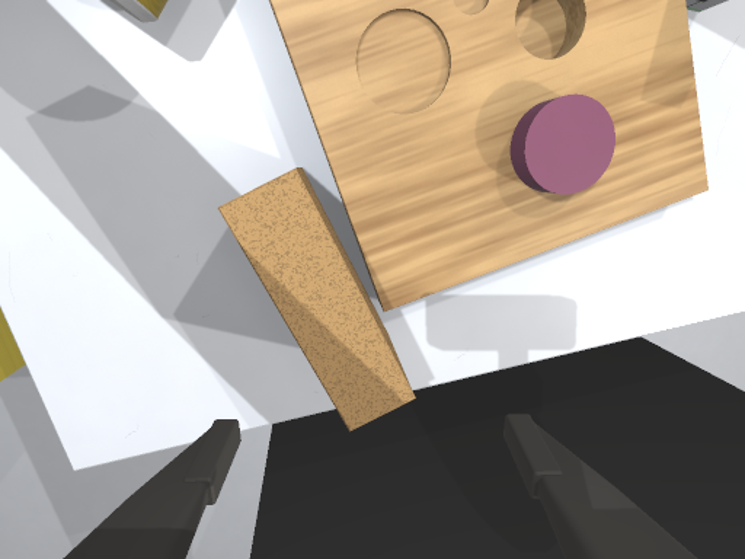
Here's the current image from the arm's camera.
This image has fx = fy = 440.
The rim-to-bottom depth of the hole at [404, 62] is 3 millimeters.
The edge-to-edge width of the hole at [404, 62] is 48 millimeters.
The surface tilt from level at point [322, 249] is 0 degrees.
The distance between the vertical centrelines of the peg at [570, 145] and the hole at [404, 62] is 92 millimeters.
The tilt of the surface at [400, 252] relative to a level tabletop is 0 degrees.
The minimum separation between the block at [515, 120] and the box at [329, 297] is 4 millimeters.
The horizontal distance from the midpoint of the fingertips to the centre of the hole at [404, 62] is 121 millimeters.
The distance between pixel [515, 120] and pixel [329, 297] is 140 millimeters.
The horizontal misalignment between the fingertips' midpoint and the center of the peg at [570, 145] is 138 millimeters.
